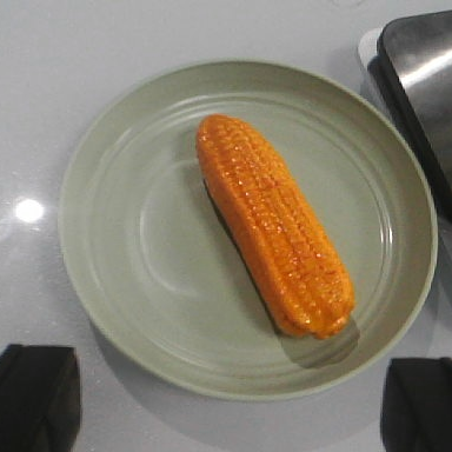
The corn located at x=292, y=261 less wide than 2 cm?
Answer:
No
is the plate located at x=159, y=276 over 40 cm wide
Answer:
No
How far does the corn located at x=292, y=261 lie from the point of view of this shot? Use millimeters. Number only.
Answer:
277
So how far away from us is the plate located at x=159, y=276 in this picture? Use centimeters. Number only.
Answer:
30.6
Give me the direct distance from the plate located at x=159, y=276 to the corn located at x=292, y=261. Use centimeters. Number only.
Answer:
7.4
